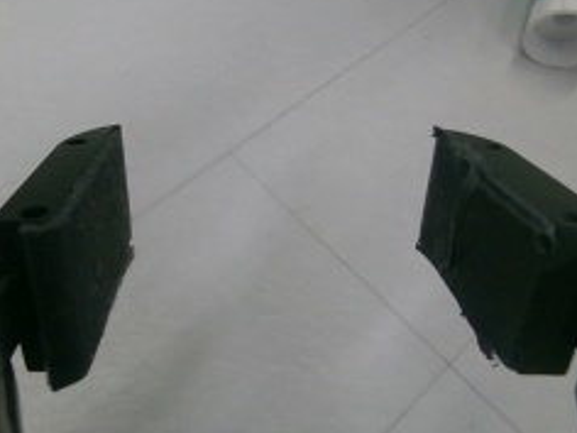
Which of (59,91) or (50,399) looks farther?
(59,91)

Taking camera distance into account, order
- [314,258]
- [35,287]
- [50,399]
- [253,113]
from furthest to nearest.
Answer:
[253,113] > [314,258] > [50,399] > [35,287]

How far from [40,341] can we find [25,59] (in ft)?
0.47

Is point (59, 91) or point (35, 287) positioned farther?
point (59, 91)

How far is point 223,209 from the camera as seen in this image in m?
0.17

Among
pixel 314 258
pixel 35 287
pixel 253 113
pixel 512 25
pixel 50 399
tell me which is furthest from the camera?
pixel 512 25

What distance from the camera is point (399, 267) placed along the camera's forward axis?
0.16 m

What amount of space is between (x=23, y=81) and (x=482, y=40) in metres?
0.17

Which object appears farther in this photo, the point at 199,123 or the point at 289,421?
the point at 199,123

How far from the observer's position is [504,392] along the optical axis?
0.15 meters

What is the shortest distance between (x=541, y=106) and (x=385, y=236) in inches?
3.28

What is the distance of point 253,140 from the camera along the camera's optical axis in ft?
0.59

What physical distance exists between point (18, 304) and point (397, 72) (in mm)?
162

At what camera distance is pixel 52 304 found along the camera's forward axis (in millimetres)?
79

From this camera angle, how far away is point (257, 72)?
0.20m

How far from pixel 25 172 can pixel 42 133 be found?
1.6cm

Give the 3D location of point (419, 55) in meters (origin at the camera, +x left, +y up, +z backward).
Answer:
(-0.049, 0.061, -0.206)

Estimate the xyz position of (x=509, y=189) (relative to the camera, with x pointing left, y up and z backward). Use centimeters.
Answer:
(-3.5, 0.4, -8.8)

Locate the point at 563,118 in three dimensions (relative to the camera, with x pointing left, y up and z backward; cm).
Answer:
(-9.8, 3.5, -19.8)

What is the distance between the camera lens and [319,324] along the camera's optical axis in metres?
0.15

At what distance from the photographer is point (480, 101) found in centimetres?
19.8

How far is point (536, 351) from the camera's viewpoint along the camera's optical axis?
8.7cm

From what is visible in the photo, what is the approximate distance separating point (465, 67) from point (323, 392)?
0.13 m
